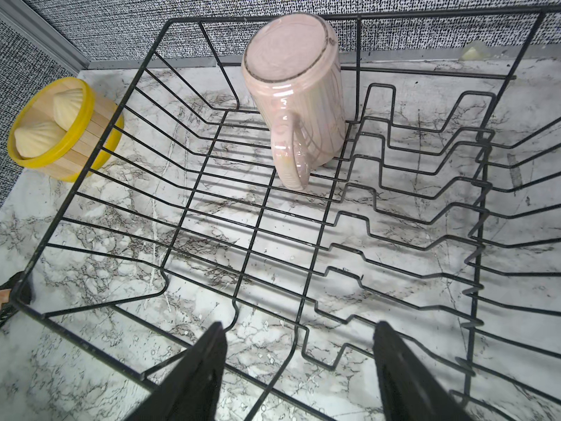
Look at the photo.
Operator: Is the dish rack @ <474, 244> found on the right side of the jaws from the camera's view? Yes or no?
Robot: Yes
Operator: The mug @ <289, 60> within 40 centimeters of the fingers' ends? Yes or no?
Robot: Yes
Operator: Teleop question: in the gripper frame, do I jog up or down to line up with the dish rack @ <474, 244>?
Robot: Down
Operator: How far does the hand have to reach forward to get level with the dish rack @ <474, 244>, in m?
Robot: 0.14 meters
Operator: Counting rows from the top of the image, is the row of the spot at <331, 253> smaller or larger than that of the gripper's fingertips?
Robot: Smaller
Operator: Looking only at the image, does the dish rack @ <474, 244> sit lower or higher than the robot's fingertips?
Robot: Higher
